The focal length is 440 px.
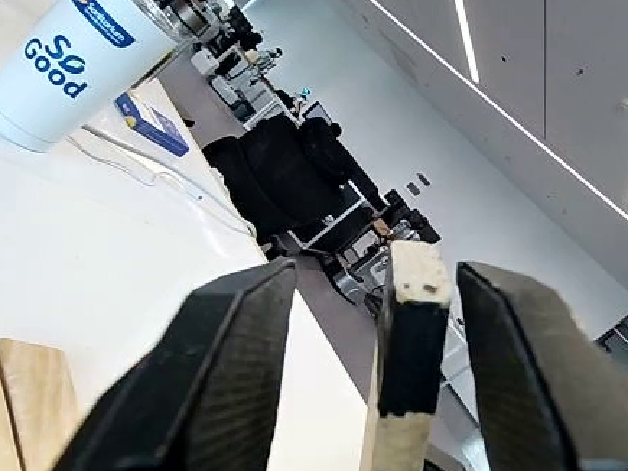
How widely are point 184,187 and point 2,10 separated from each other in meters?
0.298

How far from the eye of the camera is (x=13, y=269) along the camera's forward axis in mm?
317

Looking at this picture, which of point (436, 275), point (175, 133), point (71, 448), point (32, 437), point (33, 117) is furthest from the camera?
point (175, 133)

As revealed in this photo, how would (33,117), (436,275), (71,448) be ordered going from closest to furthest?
1. (71,448)
2. (436,275)
3. (33,117)

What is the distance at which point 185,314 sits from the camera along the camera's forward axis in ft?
0.242

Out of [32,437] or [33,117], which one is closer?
[32,437]

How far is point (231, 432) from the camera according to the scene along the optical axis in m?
0.069

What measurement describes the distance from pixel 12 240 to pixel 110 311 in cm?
8.0

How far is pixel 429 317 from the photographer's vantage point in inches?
3.03

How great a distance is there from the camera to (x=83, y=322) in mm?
331

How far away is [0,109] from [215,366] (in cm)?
44.7

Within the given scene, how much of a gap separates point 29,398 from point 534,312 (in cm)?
25.7

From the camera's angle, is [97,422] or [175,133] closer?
[97,422]

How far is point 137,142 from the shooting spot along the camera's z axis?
2.180 feet

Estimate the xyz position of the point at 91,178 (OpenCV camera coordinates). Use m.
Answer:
(-0.226, -0.058, 0.488)

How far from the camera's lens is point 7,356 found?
24.5cm

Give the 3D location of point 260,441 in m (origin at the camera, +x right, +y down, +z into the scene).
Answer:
(-0.010, 0.038, 0.082)

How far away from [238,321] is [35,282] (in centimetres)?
30.5

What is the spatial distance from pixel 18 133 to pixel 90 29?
0.375 feet

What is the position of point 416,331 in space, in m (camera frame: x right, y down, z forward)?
(0.020, 0.019, 0.083)

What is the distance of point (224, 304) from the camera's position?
0.247 ft

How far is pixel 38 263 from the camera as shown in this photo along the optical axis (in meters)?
0.340
